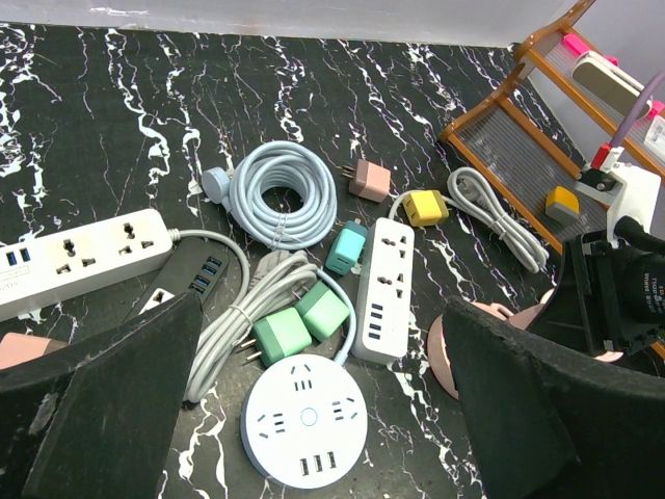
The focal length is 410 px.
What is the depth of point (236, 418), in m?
0.353
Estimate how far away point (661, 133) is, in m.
0.512
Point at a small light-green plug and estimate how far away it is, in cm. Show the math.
Location: (281, 333)
Edges: (256, 346), (303, 324)
Apparent size = √((303 − 256)² + (346 − 324)²) = 52 px
Physical size ≈ 4.7 cm
Depth = focal length × physical size ÷ apparent size = 410 × 4.7 ÷ 52 = 37.1 cm
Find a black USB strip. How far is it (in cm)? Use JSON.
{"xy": [197, 264], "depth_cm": 37.3}
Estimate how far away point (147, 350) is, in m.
0.106
